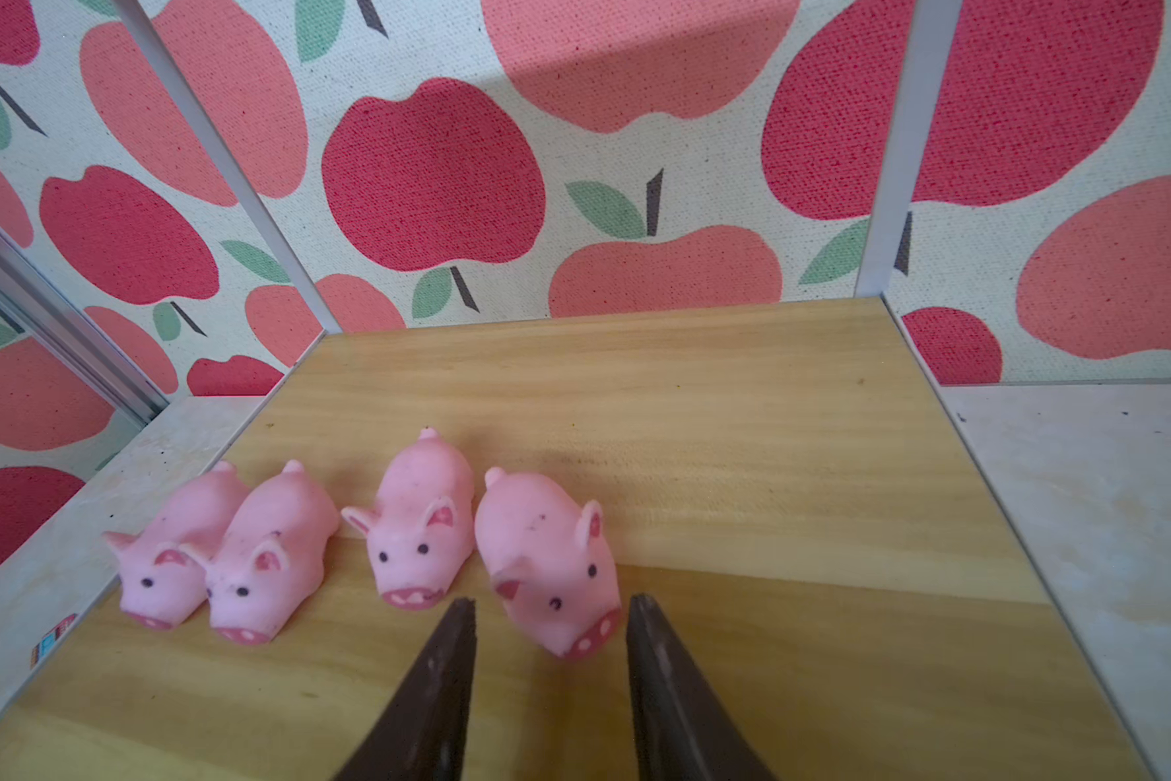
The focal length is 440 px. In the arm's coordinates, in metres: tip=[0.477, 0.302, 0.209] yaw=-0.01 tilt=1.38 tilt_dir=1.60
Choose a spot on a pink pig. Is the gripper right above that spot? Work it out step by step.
Pink pig: pixel (541, 540)
Going straight down, the gripper lands at: (557, 643)
Offset right in the image ≈ -0.001 m
Offset up in the image ≈ 0.019 m
Image right, in the arm's axes = (cos(yaw), sin(yaw)) = (cos(-0.01), sin(-0.01)) = (1.000, -0.010)
Image up, in the arm's axes = (-sin(yaw), cos(yaw)) = (0.010, 1.000)
Move = offset right · image right + offset up · image up = -0.001 · (1.000, -0.010) + 0.019 · (0.010, 1.000) = (-0.001, 0.019) m
New position = tip + move = (0.477, 0.302) + (-0.001, 0.019) = (0.476, 0.321) m
Distance to move = √((-0.001)² + 0.019²) = 0.019 m
Lined up (within 0.02 m)? 0.019 < 0.02, so yes
